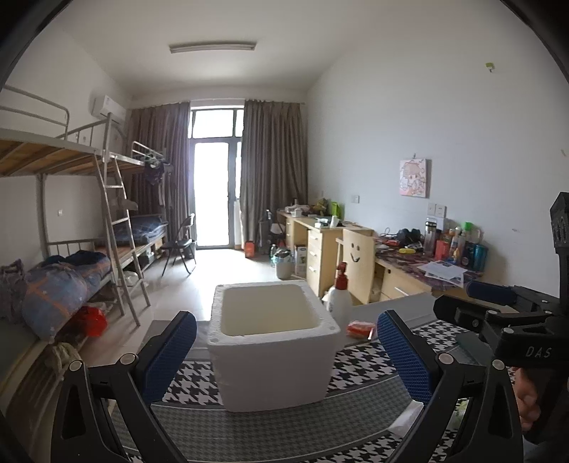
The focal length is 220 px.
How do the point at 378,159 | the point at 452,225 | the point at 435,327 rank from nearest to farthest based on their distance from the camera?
the point at 435,327 → the point at 452,225 → the point at 378,159

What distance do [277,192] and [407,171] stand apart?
2466 mm

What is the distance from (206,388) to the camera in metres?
0.309

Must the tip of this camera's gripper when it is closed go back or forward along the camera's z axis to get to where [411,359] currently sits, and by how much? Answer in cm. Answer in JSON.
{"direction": "back", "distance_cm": 6.2}

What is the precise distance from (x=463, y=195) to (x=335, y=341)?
4.326 feet

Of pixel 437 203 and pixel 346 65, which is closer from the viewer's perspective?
pixel 437 203

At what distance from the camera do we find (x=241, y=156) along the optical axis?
334.3 centimetres

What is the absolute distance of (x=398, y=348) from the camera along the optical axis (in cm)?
7.9

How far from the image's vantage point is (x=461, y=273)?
2.718 feet

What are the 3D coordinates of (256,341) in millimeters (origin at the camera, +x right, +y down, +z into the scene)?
(-34, 107, 236)

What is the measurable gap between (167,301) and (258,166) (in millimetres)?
2539

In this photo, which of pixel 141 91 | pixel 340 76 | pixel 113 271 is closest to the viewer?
pixel 113 271

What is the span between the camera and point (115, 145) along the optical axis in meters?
2.472

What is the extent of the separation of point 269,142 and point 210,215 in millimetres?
1604

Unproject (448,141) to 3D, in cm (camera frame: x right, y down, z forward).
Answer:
(105.7, -69.4, 100.3)

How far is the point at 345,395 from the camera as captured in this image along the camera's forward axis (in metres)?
0.309

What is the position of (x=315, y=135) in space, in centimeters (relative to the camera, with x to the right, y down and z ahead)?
(47.1, -178.7, 313.8)

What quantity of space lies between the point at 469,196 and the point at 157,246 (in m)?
3.565

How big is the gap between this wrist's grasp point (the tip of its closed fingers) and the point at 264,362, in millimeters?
156

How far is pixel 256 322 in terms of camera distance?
1.247 ft

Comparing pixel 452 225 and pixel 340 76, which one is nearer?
pixel 452 225

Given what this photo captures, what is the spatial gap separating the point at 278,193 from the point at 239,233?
970mm

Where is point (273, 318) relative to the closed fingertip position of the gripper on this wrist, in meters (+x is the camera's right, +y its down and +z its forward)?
(-0.022, 0.093, 0.258)

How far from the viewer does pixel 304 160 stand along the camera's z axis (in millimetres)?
3586

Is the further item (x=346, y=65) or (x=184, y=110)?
(x=184, y=110)

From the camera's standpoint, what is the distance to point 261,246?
3.353 m

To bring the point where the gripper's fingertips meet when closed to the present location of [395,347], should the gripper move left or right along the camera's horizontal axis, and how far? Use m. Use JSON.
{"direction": "right", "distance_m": 0.049}
